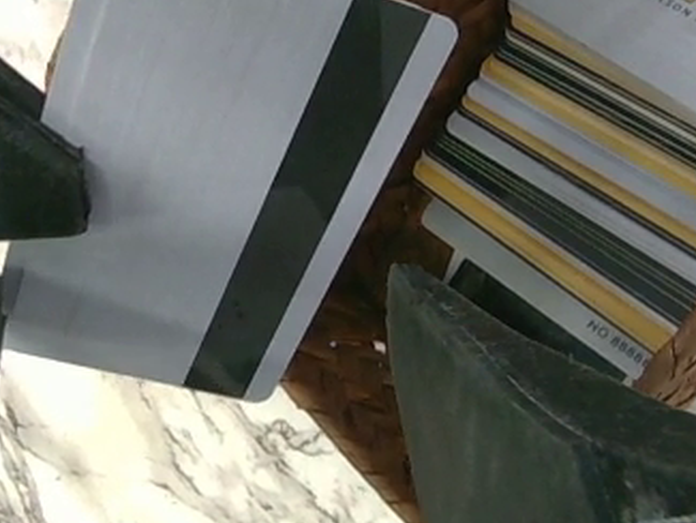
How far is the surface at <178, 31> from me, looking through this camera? 0.123 meters
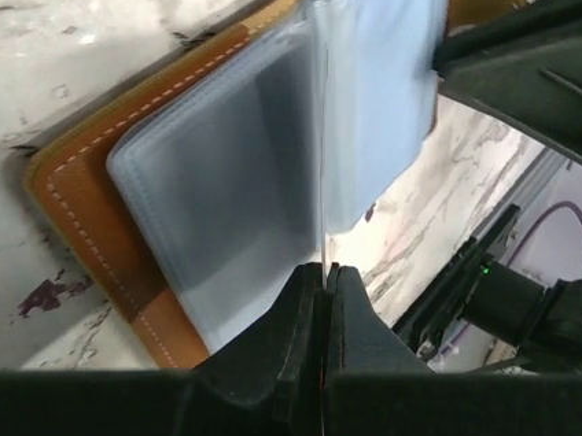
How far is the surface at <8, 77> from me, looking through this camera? 0.097 meters
